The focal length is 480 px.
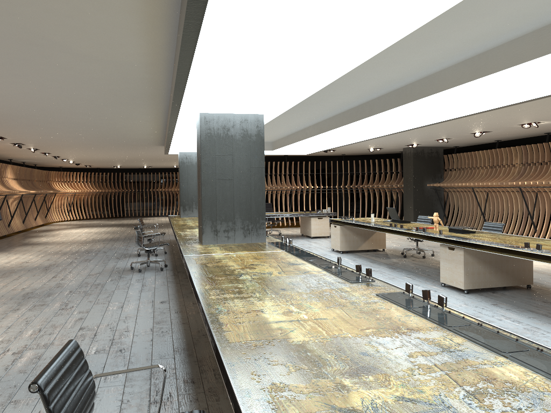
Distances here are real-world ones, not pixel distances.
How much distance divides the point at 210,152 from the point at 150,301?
216cm

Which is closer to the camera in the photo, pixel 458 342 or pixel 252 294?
pixel 458 342

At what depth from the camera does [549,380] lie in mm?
1824

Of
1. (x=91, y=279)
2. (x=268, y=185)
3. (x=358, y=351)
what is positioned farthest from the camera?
(x=268, y=185)

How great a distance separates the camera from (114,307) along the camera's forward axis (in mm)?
6136

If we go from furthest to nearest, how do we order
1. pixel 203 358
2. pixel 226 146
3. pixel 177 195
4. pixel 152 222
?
pixel 177 195
pixel 152 222
pixel 226 146
pixel 203 358

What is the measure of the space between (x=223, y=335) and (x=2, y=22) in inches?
115

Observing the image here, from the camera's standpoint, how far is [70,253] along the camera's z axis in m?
11.6

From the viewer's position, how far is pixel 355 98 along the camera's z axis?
22.4 feet

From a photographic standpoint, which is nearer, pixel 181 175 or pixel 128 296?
pixel 128 296

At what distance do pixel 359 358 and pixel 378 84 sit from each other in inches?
177

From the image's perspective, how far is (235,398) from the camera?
5.65 ft

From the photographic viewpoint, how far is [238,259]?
5099 millimetres

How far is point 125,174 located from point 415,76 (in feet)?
84.0

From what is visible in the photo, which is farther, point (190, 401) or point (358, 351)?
point (190, 401)

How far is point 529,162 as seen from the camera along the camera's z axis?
12.2 metres

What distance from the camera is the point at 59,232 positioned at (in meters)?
17.9

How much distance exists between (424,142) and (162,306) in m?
10.3

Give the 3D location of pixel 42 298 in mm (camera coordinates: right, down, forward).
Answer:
(-3268, 1411, 6699)

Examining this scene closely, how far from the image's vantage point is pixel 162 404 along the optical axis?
3.33 meters

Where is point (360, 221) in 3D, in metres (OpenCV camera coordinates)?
(1.86, 0.50, 10.41)

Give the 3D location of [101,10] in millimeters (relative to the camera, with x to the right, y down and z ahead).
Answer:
(-1234, -1332, 3381)

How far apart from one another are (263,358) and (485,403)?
904 mm
